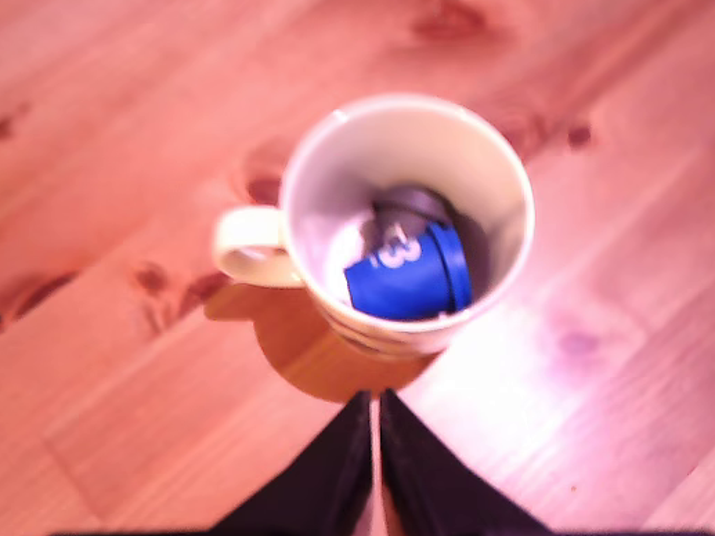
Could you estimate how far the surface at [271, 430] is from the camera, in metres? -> Looks like 0.260m.
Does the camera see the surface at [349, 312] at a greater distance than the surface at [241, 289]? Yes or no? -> No.
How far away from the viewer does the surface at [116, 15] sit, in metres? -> Approximately 0.339m.
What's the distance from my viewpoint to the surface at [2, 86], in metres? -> 0.322m.
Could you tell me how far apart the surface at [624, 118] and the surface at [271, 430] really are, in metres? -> About 0.231m apart.
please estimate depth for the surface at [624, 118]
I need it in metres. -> 0.320m or so.
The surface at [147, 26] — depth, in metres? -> Roughly 0.337m.
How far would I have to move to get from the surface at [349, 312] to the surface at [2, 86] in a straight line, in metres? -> That's roughly 0.241m.
